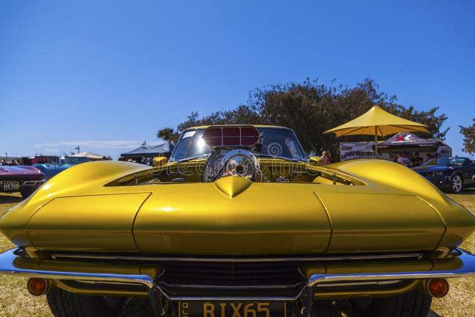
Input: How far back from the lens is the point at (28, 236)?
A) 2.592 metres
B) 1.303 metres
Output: B
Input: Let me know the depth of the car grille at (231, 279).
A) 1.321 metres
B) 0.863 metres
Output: A
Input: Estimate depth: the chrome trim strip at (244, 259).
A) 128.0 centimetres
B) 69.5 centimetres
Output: A
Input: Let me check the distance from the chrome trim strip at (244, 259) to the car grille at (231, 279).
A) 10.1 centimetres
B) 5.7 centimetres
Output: A
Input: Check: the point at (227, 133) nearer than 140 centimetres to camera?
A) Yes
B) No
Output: B
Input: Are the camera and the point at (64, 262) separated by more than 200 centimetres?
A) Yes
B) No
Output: B
